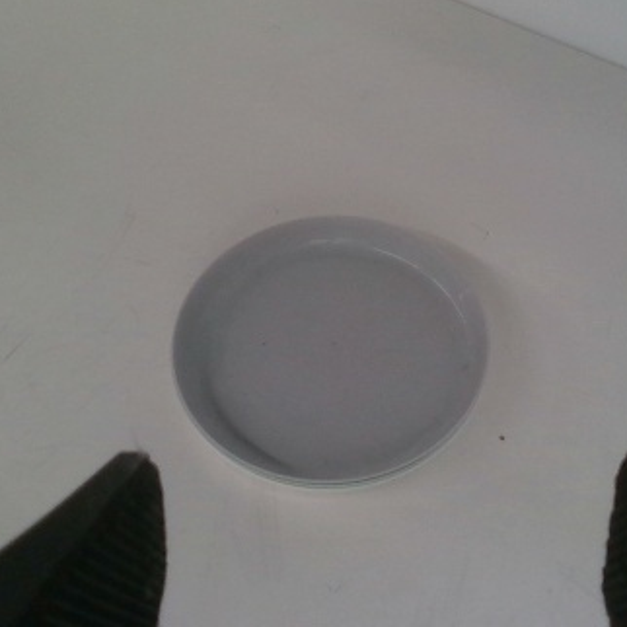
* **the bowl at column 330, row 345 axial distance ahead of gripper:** 38 cm
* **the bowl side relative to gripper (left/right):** Left
